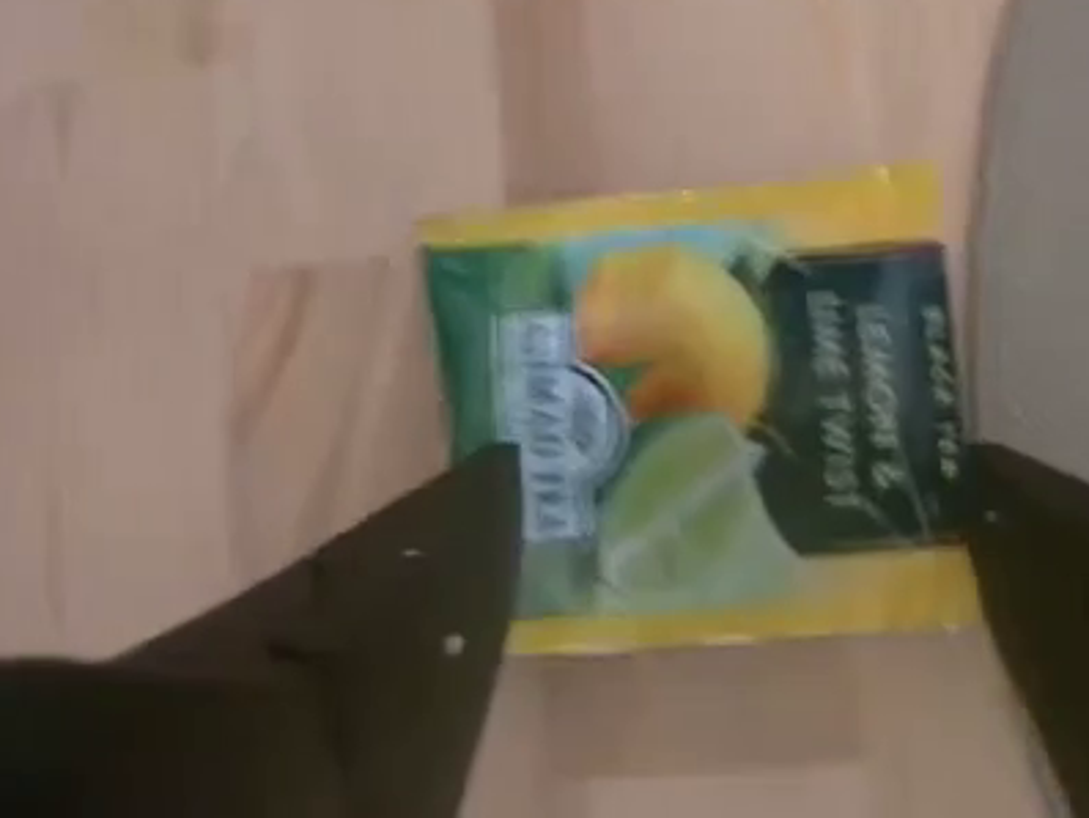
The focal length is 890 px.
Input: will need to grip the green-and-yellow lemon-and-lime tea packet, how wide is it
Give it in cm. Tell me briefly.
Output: Side to side, the width of the green-and-yellow lemon-and-lime tea packet is about 6.3 cm.
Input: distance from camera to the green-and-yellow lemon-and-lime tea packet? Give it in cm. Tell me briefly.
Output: Looking through the camera, the green-and-yellow lemon-and-lime tea packet is about 11.0 cm away.
